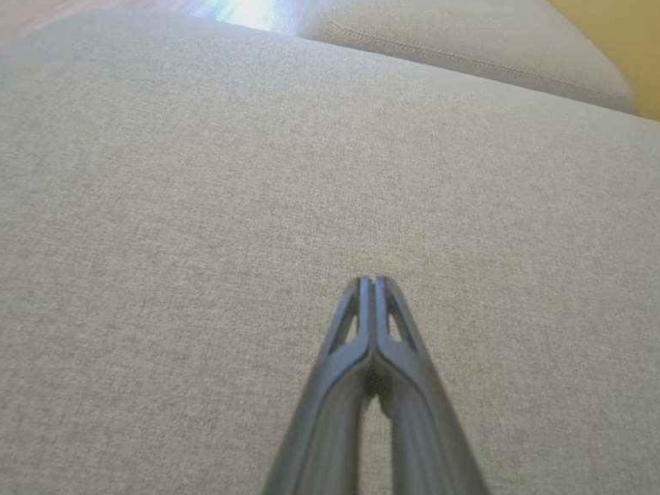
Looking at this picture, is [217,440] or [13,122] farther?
[13,122]

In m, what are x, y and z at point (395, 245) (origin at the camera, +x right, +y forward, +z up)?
(0.036, 0.222, 0.001)

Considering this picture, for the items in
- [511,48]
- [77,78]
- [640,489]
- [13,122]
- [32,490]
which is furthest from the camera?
[511,48]

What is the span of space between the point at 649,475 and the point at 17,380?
260 millimetres

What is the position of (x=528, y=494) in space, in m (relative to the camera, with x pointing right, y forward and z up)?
(0.079, 0.156, -0.099)

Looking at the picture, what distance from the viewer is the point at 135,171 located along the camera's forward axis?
0.23m

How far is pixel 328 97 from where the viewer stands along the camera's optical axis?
32.2 centimetres

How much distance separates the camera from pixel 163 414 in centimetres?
15.8

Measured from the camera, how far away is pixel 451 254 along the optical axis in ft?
0.73

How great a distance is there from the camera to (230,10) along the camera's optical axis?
149.1cm

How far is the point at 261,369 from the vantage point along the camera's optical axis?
171 millimetres

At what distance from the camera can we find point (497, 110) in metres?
0.36

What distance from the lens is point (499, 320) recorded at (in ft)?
0.65

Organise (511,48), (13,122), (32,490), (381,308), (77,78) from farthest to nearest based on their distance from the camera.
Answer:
(511,48), (77,78), (13,122), (32,490), (381,308)

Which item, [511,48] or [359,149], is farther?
[511,48]

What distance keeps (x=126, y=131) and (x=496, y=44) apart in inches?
22.27

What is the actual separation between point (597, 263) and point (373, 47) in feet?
1.53

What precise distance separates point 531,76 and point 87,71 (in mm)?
577

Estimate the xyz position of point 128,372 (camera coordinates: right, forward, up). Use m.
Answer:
(-0.077, 0.165, -0.048)

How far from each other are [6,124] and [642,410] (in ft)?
1.23

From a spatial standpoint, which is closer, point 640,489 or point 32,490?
point 32,490

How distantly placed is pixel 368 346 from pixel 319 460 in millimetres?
25

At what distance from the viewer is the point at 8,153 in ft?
0.77
